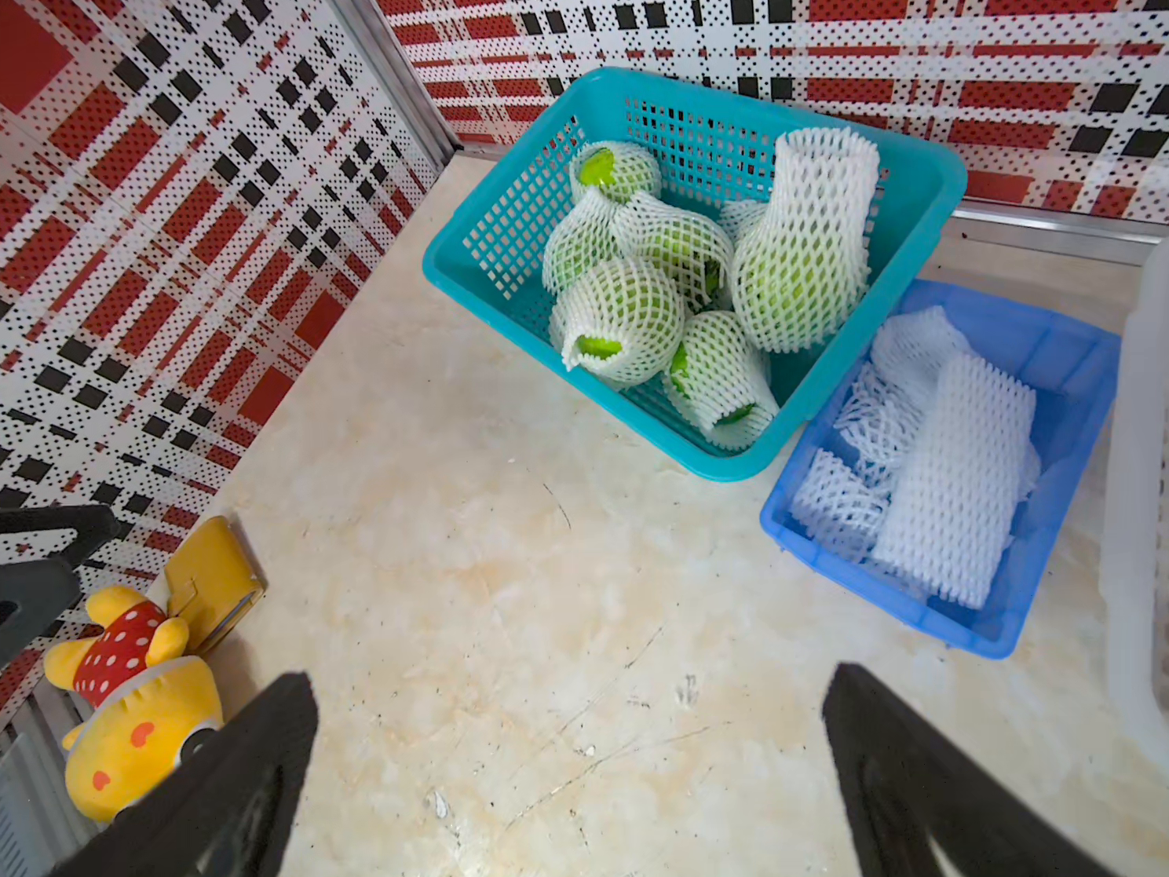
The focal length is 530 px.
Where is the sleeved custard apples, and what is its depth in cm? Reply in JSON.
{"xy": [622, 321], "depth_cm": 33.7}
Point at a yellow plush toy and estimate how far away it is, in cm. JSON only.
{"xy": [141, 729], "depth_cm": 40.6}
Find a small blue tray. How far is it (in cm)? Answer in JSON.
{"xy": [1072, 354], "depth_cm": 32.0}
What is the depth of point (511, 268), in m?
0.542
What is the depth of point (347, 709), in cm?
43.6
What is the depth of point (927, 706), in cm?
31.3
